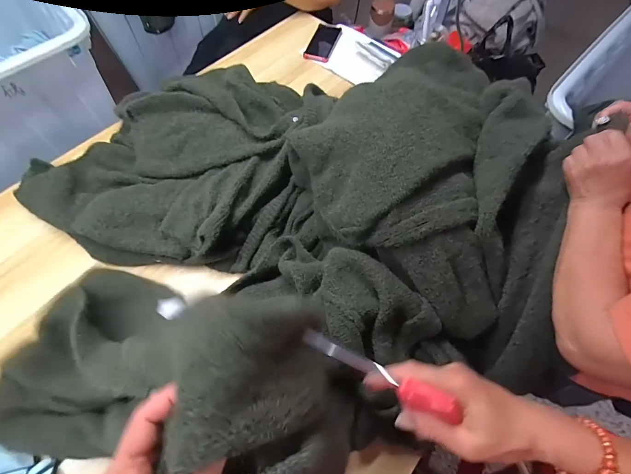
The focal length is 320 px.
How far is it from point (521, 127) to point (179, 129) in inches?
26.64

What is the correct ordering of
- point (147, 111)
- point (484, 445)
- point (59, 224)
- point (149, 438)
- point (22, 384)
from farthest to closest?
1. point (147, 111)
2. point (59, 224)
3. point (22, 384)
4. point (484, 445)
5. point (149, 438)

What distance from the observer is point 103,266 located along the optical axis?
2.076ft

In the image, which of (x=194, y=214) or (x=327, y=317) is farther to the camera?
(x=194, y=214)

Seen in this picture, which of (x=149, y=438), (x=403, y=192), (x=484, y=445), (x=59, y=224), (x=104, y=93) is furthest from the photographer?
(x=104, y=93)

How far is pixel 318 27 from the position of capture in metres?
1.00

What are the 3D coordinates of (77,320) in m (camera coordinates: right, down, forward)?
(-0.381, 0.133, 0.509)

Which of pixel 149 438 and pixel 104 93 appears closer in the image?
pixel 149 438

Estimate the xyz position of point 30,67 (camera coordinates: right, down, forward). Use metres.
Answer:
(-0.803, -0.479, 0.898)

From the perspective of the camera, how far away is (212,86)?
0.76 metres

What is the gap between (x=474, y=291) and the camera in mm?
487

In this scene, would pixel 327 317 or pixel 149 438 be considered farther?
pixel 327 317

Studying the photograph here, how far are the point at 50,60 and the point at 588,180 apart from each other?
130.9 centimetres

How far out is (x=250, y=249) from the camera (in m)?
0.64

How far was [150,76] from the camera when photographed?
1470 mm

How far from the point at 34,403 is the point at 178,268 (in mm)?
299

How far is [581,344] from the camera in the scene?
37.5 cm

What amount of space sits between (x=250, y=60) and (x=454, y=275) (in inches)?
32.59

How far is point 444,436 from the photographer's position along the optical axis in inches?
10.88

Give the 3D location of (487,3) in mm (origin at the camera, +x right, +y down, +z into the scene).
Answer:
(577, -785, 1072)

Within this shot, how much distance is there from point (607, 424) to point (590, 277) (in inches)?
48.97

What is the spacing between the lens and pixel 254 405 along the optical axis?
212 mm

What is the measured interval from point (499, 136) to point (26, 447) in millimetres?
873
